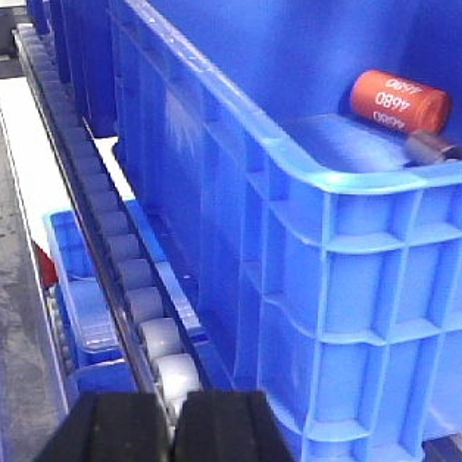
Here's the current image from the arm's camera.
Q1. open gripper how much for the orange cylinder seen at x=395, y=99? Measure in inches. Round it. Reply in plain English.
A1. The physical width of the orange cylinder seen at x=395, y=99 comes out to 2 in.

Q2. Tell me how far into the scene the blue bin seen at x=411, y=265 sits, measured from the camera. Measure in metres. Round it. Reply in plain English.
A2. The range from the camera to the blue bin seen at x=411, y=265 is 0.29 m.

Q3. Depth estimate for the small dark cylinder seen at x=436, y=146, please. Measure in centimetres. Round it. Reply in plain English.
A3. In camera coordinates, the small dark cylinder seen at x=436, y=146 has a depth of 63 cm.

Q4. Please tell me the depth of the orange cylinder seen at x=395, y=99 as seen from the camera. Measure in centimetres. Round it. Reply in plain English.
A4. The distance between the lens and the orange cylinder seen at x=395, y=99 is 66 cm.

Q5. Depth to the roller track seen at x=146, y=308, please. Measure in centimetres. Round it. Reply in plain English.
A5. The depth of the roller track seen at x=146, y=308 is 47 cm.

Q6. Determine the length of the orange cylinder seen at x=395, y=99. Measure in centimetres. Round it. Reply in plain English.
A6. The span of the orange cylinder seen at x=395, y=99 along its longest direction is 9 cm.

